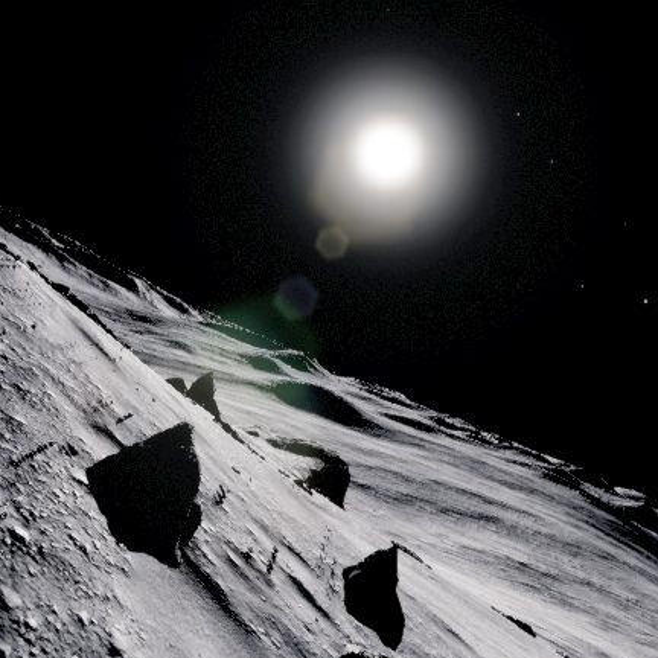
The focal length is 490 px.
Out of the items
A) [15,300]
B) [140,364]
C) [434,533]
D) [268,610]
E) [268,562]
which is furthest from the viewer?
[434,533]

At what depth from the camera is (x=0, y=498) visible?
8.13ft

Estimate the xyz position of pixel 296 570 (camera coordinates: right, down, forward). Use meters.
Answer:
(-0.36, 2.51, 5.53)

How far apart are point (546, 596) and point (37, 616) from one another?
59.6 meters

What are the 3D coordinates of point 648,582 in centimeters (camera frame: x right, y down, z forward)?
(4906, 3831, 8226)

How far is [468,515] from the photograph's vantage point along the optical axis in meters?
80.3

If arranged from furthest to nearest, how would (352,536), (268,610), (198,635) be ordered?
1. (352,536)
2. (268,610)
3. (198,635)

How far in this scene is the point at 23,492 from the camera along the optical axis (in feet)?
8.65

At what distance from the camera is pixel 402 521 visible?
63.9 meters

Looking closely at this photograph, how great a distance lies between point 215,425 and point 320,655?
18.4 feet

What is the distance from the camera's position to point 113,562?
108 inches

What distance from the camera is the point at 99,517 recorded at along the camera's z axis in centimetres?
301

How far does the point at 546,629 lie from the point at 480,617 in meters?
22.1

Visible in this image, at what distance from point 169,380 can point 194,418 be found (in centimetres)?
281

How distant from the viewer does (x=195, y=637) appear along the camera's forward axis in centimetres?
283

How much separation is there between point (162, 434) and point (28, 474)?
2.71ft

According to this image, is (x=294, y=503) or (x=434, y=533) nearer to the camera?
(x=294, y=503)

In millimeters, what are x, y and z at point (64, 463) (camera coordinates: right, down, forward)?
(-1675, 832, 3177)

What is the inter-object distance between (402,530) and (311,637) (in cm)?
5890

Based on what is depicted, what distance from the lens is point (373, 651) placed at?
543 cm

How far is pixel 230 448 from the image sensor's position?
8568 millimetres

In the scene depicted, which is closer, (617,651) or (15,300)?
(15,300)

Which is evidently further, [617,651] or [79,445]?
[617,651]
